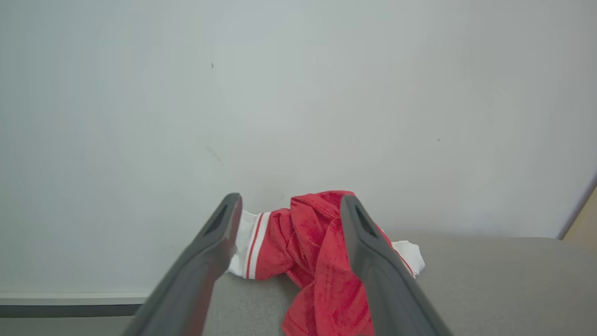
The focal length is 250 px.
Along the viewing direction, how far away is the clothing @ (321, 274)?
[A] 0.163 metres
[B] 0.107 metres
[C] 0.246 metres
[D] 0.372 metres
C
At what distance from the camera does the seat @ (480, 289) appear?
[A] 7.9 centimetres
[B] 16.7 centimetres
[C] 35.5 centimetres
C
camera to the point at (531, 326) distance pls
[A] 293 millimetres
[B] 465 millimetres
A
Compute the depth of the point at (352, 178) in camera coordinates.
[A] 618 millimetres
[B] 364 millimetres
A
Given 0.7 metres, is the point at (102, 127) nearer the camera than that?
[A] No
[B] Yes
B
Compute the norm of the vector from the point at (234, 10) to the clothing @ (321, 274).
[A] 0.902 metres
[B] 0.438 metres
B
